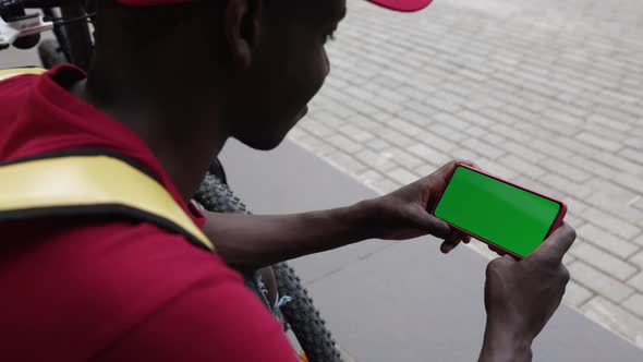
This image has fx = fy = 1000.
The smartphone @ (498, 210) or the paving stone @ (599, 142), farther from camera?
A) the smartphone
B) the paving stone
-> B) the paving stone
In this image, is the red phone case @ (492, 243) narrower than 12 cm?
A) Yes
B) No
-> A) Yes
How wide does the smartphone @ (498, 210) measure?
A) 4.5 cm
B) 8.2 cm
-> B) 8.2 cm
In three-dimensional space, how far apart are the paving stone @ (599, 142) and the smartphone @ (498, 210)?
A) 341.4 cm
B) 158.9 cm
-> B) 158.9 cm
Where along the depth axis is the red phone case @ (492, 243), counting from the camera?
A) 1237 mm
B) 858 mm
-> A) 1237 mm
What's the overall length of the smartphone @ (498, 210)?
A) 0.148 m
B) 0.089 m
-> A) 0.148 m
